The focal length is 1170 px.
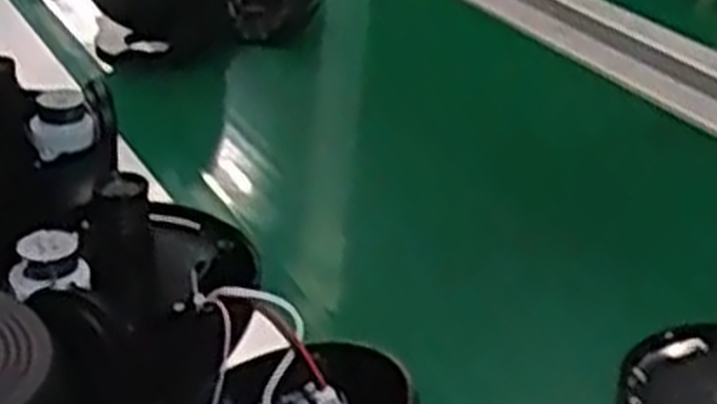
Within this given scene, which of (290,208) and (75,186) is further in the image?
(290,208)

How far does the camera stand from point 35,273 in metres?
0.45

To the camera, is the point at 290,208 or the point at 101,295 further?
the point at 290,208

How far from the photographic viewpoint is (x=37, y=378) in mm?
370

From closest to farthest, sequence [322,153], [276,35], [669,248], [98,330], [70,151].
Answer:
[98,330], [70,151], [276,35], [669,248], [322,153]

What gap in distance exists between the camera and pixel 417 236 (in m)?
1.49

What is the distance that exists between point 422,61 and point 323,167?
0.19m

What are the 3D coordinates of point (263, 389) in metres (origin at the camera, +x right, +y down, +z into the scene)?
(-0.039, 0.077, 0.483)

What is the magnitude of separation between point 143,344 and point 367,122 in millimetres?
977

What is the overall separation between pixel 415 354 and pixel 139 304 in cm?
106.8

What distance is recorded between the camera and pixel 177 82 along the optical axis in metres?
0.89

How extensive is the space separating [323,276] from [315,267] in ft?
0.05

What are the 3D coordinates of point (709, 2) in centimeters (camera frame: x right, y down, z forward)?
(34.3, -19.7, 117.6)

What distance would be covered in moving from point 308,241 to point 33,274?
3.442ft

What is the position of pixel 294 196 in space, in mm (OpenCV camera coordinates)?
(-81, -7, 1478)

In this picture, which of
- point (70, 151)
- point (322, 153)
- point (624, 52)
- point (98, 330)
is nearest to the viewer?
point (98, 330)

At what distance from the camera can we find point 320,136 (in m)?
1.44

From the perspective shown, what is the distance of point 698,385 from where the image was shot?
475mm

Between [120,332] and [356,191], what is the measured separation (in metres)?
1.03

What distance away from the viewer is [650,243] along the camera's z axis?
130.4cm

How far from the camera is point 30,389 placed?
1.209ft

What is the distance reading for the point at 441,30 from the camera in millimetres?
1328

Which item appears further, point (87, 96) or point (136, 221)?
point (87, 96)
